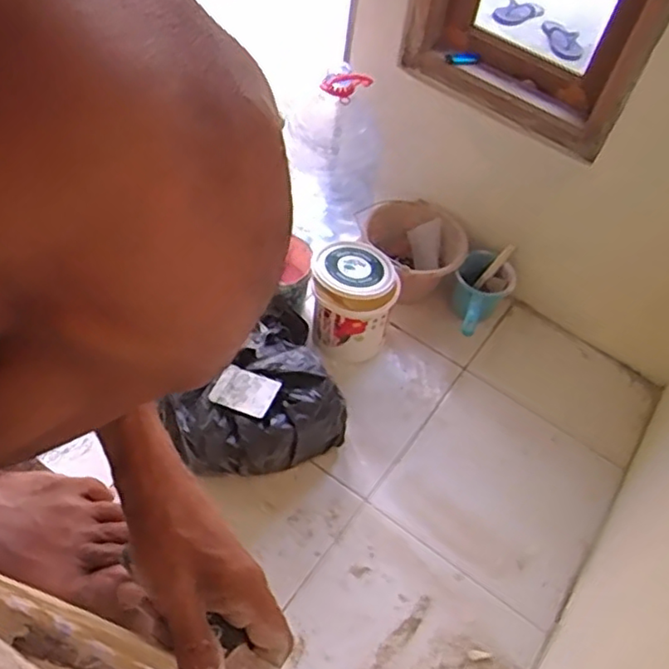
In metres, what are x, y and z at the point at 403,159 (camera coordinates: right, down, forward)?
(0.168, -0.424, 1.528)

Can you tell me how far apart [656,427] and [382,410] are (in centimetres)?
60.5

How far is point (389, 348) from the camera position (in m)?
1.465

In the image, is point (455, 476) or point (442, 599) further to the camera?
point (455, 476)

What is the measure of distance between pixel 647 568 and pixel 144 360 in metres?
1.256

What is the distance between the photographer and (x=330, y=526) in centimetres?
121.4

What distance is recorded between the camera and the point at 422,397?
55.28 inches

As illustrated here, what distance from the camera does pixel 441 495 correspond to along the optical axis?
127.0cm

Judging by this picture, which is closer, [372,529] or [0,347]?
[0,347]

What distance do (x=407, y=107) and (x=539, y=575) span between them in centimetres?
102.4

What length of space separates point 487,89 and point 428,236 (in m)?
0.359

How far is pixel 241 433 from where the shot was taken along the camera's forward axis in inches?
42.28

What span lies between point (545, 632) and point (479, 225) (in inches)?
34.49

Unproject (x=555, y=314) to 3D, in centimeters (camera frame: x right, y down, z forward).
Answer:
(52.6, -4.6, 149.7)

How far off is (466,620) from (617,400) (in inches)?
24.61

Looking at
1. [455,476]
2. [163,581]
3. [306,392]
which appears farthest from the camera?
[455,476]

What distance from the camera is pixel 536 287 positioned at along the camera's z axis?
1492mm

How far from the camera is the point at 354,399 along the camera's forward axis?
1362mm

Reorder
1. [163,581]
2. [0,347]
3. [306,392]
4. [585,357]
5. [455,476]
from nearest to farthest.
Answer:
[0,347], [163,581], [306,392], [455,476], [585,357]

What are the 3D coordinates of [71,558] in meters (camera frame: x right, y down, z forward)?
(-0.181, 0.155, 0.435)

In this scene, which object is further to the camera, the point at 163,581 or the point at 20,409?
the point at 163,581

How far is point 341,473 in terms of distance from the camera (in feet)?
4.187

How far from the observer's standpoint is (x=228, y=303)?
15.9 centimetres
